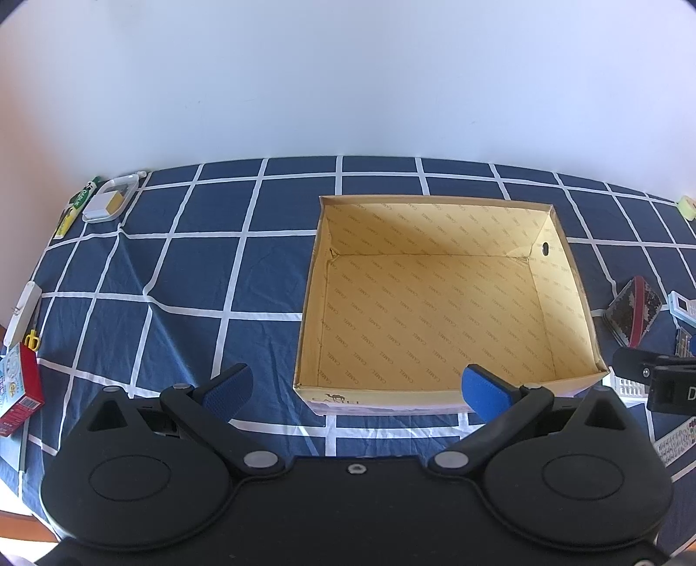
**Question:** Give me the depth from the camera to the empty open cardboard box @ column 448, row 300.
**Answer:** Approx. 42.6cm.

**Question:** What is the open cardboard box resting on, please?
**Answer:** The cardboard box is resting on the cloth that covers the table.

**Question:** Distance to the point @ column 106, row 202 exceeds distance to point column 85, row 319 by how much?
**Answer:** Approx. 12.4cm.

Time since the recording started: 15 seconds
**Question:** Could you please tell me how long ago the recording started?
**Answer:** 15 seconds ago

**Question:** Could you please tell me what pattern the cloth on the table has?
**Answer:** It has a grid of white lines on a dark blue background.

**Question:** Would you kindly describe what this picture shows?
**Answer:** A dark gripper with two blue-padded fingers is in front of an empty open cardboard box on a table covered with a blue and white checked cloth, with various small items near the left and right edges.

